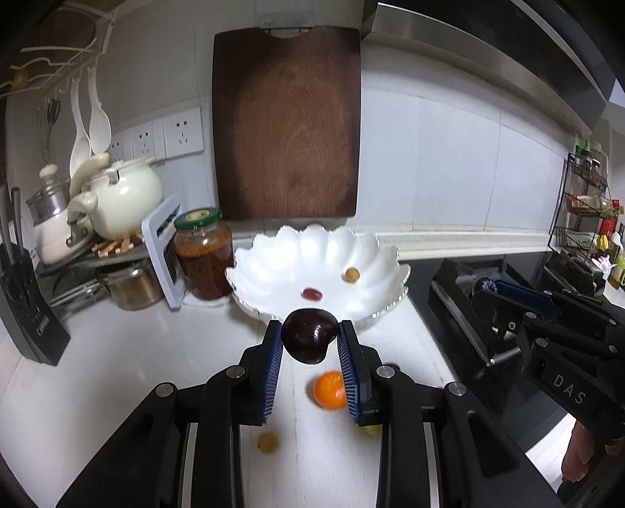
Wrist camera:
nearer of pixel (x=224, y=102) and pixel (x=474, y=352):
pixel (x=474, y=352)
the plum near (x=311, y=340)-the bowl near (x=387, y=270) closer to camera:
plum
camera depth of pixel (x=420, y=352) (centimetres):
29.8
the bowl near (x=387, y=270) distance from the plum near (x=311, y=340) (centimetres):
32.9
